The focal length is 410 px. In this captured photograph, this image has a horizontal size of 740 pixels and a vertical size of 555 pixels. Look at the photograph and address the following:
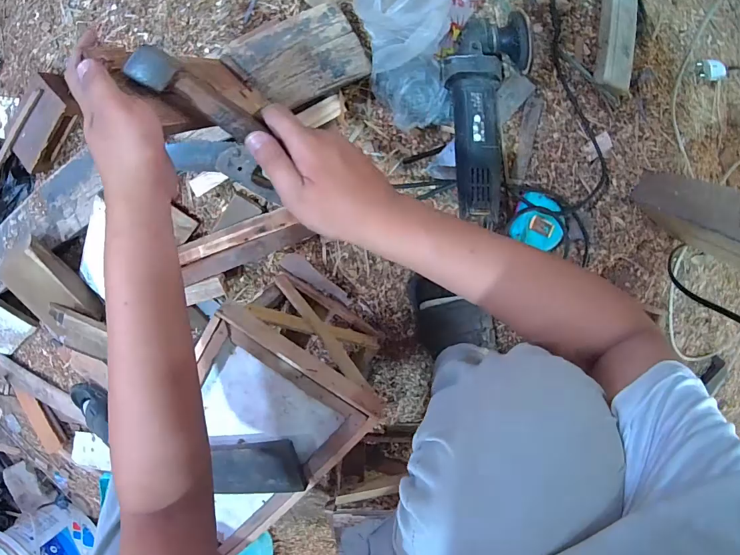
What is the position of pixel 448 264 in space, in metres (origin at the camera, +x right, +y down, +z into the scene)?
(0.061, -0.010, 0.316)

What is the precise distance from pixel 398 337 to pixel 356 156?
38.2 centimetres

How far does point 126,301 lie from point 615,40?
2.002ft

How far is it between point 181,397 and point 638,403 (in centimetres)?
30.1

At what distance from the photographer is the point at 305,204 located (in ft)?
1.034

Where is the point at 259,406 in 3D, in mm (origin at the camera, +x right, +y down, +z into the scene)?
(-121, 143, 429)

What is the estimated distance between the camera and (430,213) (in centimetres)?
32.7

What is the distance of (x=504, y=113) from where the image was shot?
0.519 m

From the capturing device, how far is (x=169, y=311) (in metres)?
0.264

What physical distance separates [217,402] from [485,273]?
32.8cm

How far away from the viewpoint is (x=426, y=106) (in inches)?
19.93

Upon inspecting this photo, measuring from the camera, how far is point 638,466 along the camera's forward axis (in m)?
0.154

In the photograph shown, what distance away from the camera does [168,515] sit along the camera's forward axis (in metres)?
0.251

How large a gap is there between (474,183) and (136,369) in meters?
0.428

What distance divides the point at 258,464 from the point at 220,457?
0.162 ft

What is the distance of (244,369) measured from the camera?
417mm

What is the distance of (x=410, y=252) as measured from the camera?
0.322 meters

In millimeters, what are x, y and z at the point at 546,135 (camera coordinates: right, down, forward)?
(254, -199, 519)
